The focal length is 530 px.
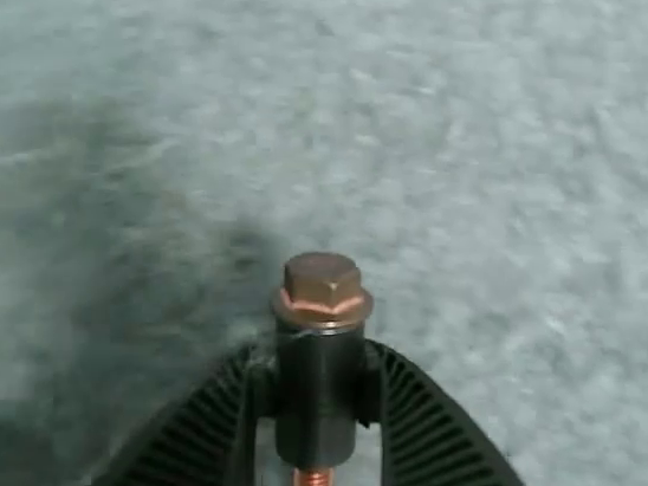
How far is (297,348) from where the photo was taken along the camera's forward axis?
110 millimetres

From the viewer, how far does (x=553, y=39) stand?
0.668 ft

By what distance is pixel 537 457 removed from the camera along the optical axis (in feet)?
0.474

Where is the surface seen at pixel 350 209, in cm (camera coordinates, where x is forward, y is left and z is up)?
(17.3, -0.9, 1.1)

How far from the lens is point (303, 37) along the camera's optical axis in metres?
0.199

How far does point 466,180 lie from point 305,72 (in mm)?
69

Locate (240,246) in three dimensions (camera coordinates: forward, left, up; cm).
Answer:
(16.6, 2.6, -0.1)

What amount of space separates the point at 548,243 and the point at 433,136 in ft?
0.173

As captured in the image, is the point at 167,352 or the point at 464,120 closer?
the point at 167,352

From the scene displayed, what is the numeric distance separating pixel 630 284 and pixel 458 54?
102mm

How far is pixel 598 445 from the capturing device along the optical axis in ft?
0.479

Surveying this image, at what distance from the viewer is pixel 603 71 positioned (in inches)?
7.81

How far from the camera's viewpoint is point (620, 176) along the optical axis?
180 millimetres

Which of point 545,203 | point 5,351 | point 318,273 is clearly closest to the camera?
point 318,273

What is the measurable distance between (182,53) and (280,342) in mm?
127

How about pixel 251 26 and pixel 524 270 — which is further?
pixel 251 26

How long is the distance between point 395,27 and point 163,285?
0.128m

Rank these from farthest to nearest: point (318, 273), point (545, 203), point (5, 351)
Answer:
1. point (545, 203)
2. point (5, 351)
3. point (318, 273)

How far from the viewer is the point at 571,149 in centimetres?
18.4

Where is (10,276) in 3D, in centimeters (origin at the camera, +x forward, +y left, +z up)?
(16.0, 9.1, -1.0)

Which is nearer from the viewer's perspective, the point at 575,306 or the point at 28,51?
the point at 575,306

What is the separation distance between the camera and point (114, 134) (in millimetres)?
180

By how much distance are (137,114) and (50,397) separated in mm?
93
